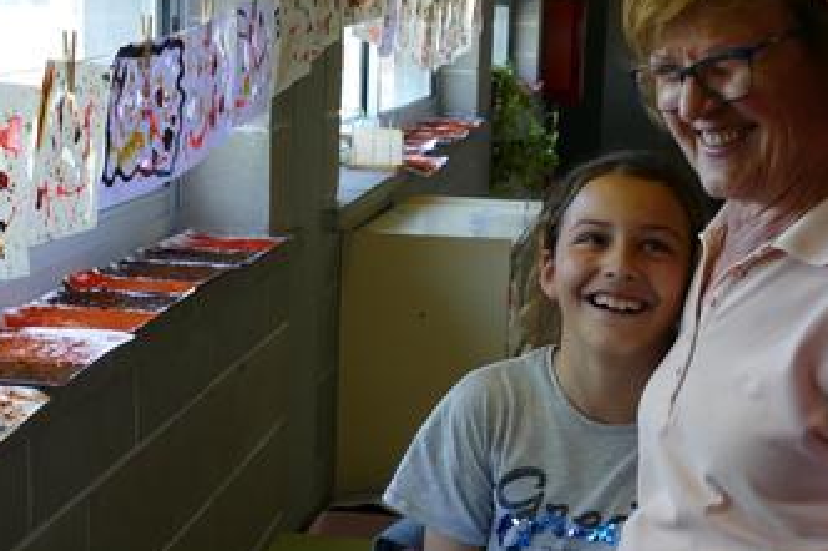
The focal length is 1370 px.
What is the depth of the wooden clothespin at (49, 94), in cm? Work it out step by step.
Edges: (64, 30), (39, 147)
Physical size ≈ 17.7 cm
Size in pixels = √((64 - 39)² + (147 - 30)²) = 120 px
Distance = focal length × physical size / size in pixels = 1370 × 17.7 / 120 = 202.1 cm
